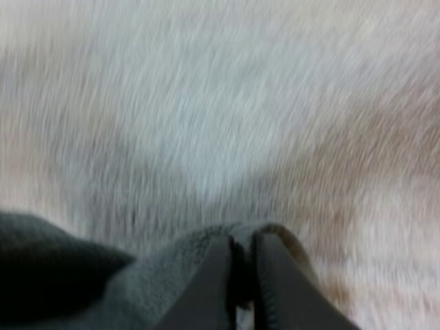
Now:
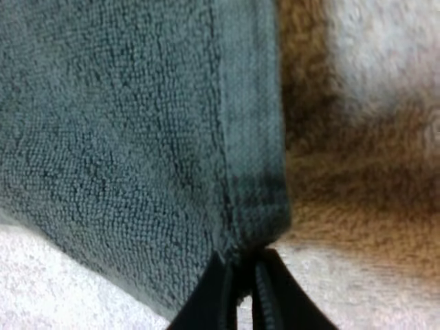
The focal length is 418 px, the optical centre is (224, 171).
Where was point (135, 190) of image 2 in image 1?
out of view
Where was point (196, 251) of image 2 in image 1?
out of view
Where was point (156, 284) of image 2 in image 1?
out of view
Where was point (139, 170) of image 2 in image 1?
out of view
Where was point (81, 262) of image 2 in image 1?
out of view
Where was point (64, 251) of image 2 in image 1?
out of view
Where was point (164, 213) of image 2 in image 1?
out of view
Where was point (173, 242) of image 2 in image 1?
out of view
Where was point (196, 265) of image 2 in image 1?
out of view
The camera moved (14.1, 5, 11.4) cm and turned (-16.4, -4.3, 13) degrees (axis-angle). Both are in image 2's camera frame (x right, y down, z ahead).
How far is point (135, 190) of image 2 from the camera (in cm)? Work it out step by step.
Same point in image 1: out of view, so can't triangulate
Depth: about 16.0 cm
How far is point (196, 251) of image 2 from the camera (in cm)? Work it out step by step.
Same point in image 1: out of view, so can't triangulate
Depth: about 15.3 cm
